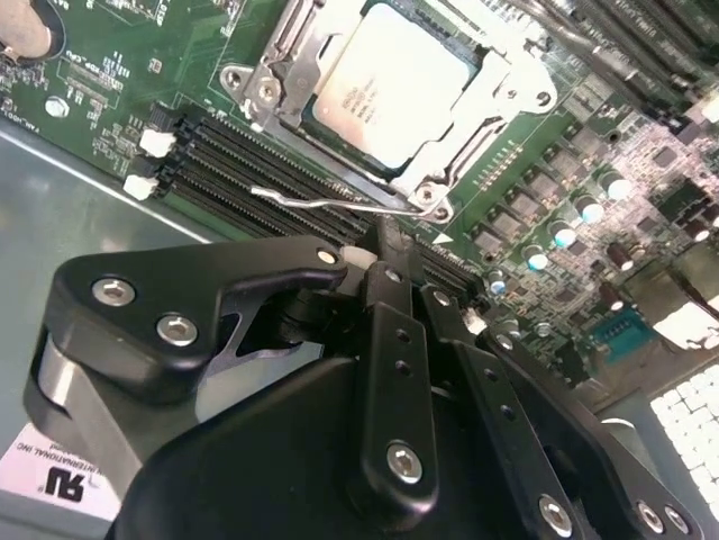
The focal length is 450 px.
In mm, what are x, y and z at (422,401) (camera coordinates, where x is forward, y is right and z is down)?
(77, 11, 23)

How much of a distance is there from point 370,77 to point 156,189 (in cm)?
9.2

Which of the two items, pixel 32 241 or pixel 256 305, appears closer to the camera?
pixel 256 305

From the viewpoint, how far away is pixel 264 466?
61mm

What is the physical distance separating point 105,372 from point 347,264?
0.07 meters

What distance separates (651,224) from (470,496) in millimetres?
165

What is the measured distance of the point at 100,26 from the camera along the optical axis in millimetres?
151

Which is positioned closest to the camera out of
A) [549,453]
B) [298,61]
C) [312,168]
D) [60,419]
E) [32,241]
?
[60,419]

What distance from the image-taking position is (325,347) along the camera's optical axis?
0.370 feet

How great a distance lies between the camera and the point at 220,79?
0.520ft

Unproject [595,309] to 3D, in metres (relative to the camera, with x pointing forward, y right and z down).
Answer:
(0.213, 0.115, 0.020)

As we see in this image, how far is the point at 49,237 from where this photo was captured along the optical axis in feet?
0.65

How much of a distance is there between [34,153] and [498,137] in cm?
17.9

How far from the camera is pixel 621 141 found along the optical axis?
0.543ft

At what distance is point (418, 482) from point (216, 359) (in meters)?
0.05

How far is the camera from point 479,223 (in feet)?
0.62

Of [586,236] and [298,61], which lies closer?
[298,61]

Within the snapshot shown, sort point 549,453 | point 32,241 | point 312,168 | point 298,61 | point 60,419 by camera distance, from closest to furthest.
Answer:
point 60,419 < point 549,453 < point 298,61 < point 312,168 < point 32,241

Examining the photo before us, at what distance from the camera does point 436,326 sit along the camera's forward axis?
110 mm

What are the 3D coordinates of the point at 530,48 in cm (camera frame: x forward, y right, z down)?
(14.7, 5.8, -7.3)

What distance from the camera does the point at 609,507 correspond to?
8.0 cm

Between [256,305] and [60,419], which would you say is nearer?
[60,419]

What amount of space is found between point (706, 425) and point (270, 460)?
0.19 m
